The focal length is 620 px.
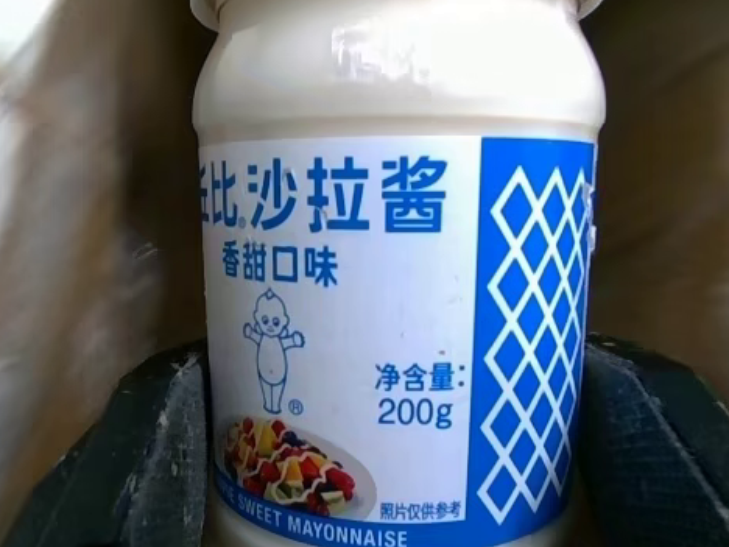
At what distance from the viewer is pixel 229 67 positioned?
0.075 metres

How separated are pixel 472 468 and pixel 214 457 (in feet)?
0.128

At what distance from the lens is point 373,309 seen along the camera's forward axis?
2.80 inches

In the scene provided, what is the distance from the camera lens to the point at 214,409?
3.44 inches

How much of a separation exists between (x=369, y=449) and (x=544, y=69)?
0.161 ft

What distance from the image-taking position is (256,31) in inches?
2.91

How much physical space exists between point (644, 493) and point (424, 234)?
0.131 ft

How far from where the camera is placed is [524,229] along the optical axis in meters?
0.073

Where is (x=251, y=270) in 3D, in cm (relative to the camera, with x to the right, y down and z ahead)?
(-1.4, 0.0, 7.6)

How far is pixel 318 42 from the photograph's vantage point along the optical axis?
0.069 metres

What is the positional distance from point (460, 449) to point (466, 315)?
1.7cm

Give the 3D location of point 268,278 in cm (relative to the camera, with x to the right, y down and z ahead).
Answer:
(-1.2, 0.1, 7.5)

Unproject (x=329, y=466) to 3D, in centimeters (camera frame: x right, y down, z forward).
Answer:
(-0.4, 2.4, 7.5)

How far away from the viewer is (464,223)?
0.230ft

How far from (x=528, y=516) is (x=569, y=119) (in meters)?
0.050

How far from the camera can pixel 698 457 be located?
0.212 feet

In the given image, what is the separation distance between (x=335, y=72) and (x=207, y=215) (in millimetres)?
28

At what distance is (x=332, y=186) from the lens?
7.0 centimetres
